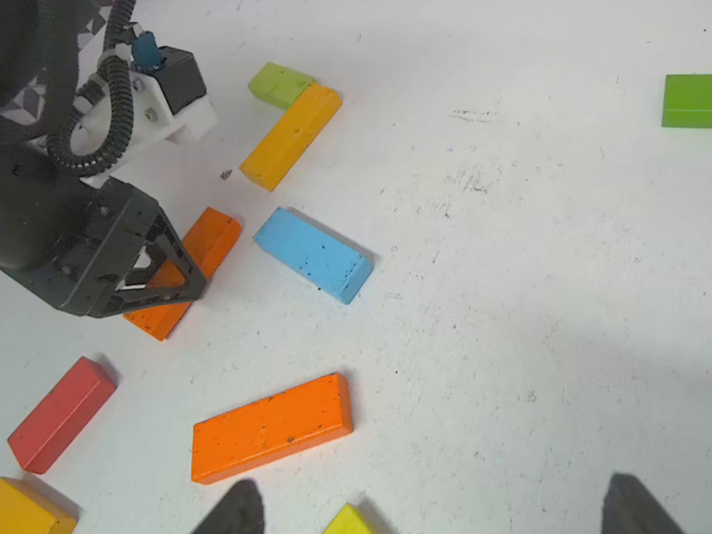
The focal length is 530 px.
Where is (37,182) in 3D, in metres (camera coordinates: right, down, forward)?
(-0.153, -0.040, 0.264)

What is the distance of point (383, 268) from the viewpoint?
12.94 inches

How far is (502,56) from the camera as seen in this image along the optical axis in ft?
1.234

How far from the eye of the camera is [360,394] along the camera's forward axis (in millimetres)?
297

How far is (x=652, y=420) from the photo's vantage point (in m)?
0.237

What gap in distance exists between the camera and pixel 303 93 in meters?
0.422

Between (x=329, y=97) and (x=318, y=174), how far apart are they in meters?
0.065

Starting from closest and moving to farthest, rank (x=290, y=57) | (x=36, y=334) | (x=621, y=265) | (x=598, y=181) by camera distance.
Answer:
(x=621, y=265) < (x=598, y=181) < (x=36, y=334) < (x=290, y=57)

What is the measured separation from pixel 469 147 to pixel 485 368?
0.474ft

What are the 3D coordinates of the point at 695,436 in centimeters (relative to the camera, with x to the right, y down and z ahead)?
(15.0, 6.8, 22.8)

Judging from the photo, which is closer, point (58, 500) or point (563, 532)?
point (563, 532)

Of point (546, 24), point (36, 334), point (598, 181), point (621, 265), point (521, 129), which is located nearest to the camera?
point (621, 265)

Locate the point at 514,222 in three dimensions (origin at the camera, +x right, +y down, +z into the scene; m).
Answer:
(0.097, -0.026, 0.308)

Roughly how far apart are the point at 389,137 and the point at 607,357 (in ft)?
0.672

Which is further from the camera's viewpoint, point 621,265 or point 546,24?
point 546,24

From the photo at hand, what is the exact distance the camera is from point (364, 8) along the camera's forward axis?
467mm

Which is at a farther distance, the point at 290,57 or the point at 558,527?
the point at 290,57

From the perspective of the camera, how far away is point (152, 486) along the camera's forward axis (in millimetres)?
320

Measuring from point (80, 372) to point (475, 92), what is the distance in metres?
0.321

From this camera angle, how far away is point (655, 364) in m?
0.246

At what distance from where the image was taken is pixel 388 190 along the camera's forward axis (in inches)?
14.02

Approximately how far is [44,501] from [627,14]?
480mm

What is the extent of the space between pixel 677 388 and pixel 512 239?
0.358ft
